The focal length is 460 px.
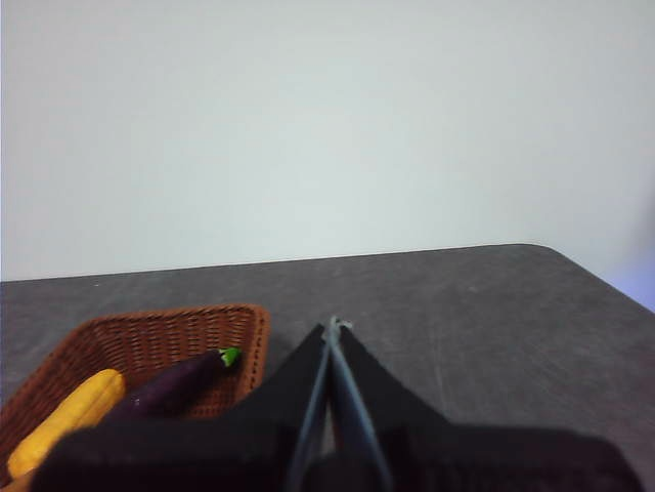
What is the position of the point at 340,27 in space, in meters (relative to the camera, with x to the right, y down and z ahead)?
(0.006, -0.310, 0.660)

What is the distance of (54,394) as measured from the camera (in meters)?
0.396

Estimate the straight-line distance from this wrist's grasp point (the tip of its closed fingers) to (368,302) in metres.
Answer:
0.503

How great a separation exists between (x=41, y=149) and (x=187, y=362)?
0.469 meters

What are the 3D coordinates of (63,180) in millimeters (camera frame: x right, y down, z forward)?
(-412, -97, 704)

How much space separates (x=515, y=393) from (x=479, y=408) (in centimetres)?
4.5

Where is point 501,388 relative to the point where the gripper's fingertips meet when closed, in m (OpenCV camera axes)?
(0.160, 0.113, 0.313)

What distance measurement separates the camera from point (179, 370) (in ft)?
1.343

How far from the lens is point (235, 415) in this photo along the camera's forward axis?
0.261 ft

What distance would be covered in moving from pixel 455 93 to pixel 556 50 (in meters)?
0.159

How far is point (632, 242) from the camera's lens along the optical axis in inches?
32.92

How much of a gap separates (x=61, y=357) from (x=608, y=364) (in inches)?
20.98

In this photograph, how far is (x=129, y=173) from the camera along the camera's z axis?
709mm

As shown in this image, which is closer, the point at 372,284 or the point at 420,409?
the point at 420,409

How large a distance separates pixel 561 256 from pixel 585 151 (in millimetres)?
178

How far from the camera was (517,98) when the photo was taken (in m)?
0.717

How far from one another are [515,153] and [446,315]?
0.325 m

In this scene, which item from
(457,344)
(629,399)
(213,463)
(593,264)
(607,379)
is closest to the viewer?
(213,463)

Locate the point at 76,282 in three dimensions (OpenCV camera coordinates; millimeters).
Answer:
(-411, 60, 735)

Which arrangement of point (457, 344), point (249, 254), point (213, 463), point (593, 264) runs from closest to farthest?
1. point (213, 463)
2. point (457, 344)
3. point (249, 254)
4. point (593, 264)

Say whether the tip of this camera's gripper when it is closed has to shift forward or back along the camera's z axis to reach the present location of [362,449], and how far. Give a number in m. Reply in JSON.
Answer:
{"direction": "back", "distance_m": 0.051}

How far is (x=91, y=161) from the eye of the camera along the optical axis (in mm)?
698

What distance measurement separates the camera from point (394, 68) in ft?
2.251

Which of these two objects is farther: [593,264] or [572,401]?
[593,264]

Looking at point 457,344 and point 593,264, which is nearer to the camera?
point 457,344

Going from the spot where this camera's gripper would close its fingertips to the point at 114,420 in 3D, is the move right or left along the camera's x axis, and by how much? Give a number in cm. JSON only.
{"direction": "left", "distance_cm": 16.6}

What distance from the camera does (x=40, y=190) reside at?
705mm
